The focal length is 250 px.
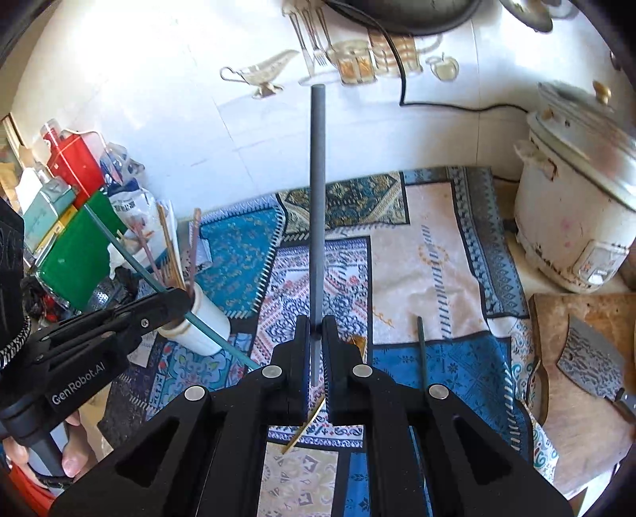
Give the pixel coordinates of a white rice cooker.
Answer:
[576, 207]

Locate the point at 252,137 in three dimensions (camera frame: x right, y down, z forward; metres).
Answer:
(-0.107, -0.229, 0.397)

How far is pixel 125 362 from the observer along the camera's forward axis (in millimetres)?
82

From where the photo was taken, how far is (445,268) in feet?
1.09

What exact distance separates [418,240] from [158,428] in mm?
412

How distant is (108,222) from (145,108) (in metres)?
0.33

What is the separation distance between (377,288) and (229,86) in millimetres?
409

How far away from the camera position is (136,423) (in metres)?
0.29

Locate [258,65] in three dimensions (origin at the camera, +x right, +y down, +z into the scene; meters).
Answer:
(-0.083, -0.311, 0.288)

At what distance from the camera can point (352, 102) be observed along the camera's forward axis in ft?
1.07

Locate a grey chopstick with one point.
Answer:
(317,191)

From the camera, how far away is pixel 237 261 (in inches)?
18.77

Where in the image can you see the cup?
(213,321)

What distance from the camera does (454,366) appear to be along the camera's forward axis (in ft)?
0.81

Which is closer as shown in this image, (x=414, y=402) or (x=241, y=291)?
(x=414, y=402)

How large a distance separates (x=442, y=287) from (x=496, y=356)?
5.14 inches

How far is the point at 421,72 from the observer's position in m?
0.26

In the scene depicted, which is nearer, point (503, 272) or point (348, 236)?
point (503, 272)

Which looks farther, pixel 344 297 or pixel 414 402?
pixel 344 297

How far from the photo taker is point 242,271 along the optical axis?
0.46 metres
